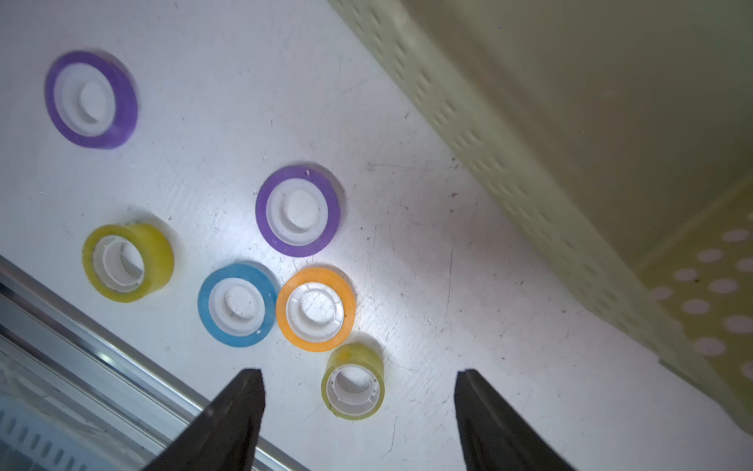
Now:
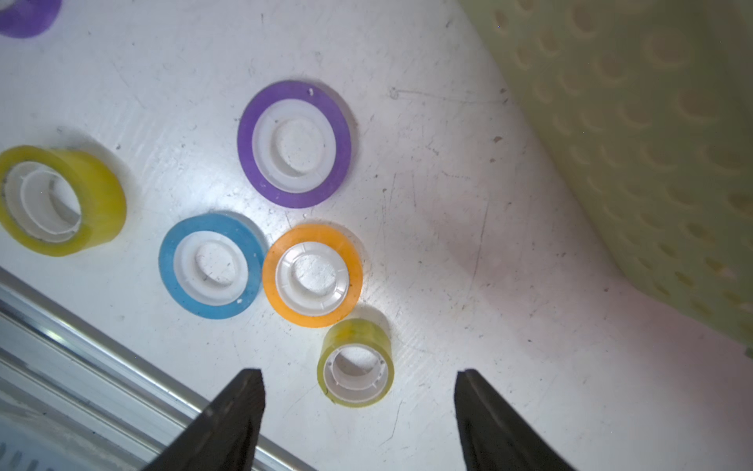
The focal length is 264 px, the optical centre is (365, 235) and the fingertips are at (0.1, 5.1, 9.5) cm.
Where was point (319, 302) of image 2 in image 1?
[321, 331]
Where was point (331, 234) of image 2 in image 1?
[328, 275]
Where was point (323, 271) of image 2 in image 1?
[324, 305]
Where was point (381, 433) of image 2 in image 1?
[381, 446]
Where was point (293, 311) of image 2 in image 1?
[301, 338]
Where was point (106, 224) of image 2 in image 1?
[160, 276]
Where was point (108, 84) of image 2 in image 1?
[164, 175]
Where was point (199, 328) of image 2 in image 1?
[227, 355]
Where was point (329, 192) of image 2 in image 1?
[325, 242]
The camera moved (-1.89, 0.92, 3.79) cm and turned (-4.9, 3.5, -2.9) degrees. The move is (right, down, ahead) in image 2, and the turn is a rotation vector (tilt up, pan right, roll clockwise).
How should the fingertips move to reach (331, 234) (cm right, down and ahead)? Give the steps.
Same point in image 1: (328, 275)
Lens distortion: small
Corrected for the turn = (328, 275) rotated by (4.9, -3.5, 2.9) degrees = (310, 250)
Parallax in x = 310 - 331 = -21 px
Pixels from centre = 310 - 365 = -55 px
Depth = (focal length · move right - pixels from centre · move ahead) / parallax = (264 · (-1.89) - (-55) · 3.79) / (-21) = (-498.96 - (-208.45)) / (-21) = -290.51 / (-21) = 13.8 cm
Right of the camera = (x - centre x) · depth / focal length = (331 - 365) · 13.8 / 264 = -1.8 cm
Down from the camera = (y - centre y) · depth / focal length = (234 - 235) · 13.8 / 264 = -0.1 cm
From the fingertips = (right, down, depth) - fingertips = (-1.8, -0.1, 13.8) - (0.1, 5.1, 9.5) = (-1.9, -5.2, 4.3) cm
Between the fingers? no
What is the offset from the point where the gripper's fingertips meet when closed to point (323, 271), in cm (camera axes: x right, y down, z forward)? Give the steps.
Same point in image 1: (324, 305)
Lens distortion: small
Corrected for the turn = (324, 305) rotated by (4.9, -3.5, 2.9) degrees = (305, 279)
Parallax in x = 305 - 323 = -18 px
Pixels from centre = 305 - 365 = -60 px
Depth = (focal length · move right - pixels from centre · move ahead) / parallax = (264 · (-1.89) - (-60) · 3.79) / (-18) = (-498.96 - (-227.4)) / (-18) = -271.56 / (-18) = 15.1 cm
Right of the camera ≈ -2.4 cm
Down from the camera ≈ 1.9 cm
From the fingertips = (right, down, depth) - fingertips = (-2.4, 1.9, 15.1) - (0.1, 5.1, 9.5) = (-2.5, -3.2, 5.6) cm
Between the fingers? no
